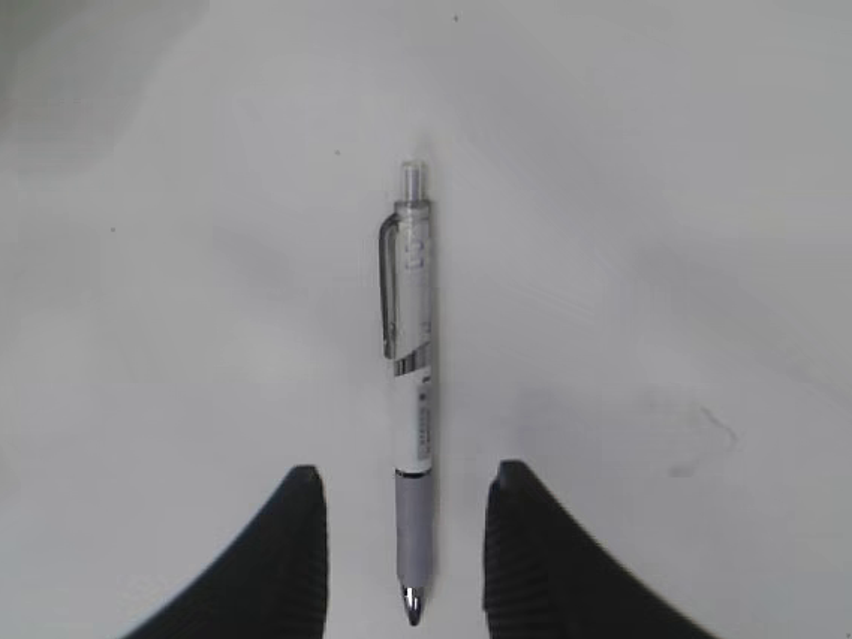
Suppose you drive the end effector forward by 0.06 m. Would you still come up short of the pen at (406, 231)? Reply YES or NO. -> YES
Should the gripper go up or down in the onboard camera view so it's aimed squarely at the pen? -> To aim directly at the pen, the end effector must shift, in its own camera frame, up.
